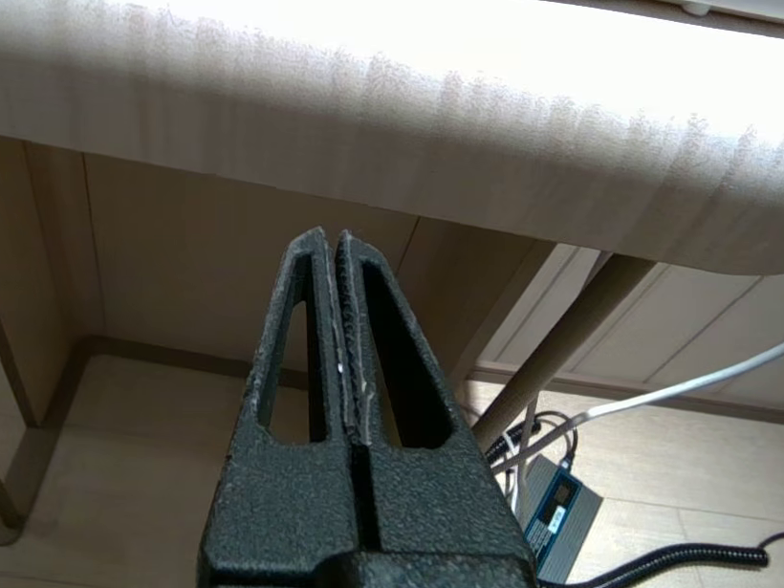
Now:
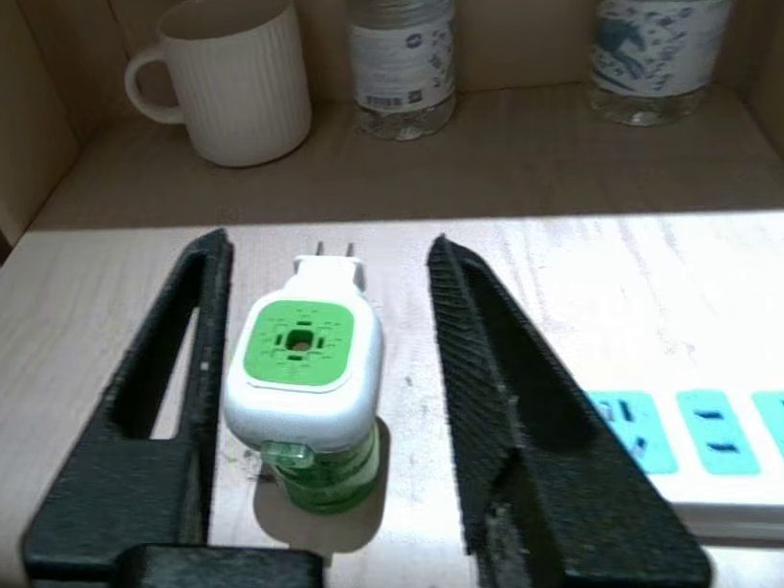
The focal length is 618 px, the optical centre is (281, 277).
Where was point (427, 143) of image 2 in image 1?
out of view
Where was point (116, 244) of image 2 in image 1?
out of view
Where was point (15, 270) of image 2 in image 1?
out of view
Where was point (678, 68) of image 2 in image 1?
out of view
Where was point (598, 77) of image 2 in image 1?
out of view
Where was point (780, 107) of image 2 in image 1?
out of view
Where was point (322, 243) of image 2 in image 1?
out of view
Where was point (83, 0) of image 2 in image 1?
out of view
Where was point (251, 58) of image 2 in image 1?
out of view
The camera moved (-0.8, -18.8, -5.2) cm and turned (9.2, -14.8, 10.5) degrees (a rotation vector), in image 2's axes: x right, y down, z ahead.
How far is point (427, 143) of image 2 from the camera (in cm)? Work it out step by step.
Match in image 1: out of view, so can't triangulate
Depth by eye ≈ 42.3 cm
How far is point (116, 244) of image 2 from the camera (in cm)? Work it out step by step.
Match in image 1: out of view, so can't triangulate
Depth by eye ≈ 40.4 cm
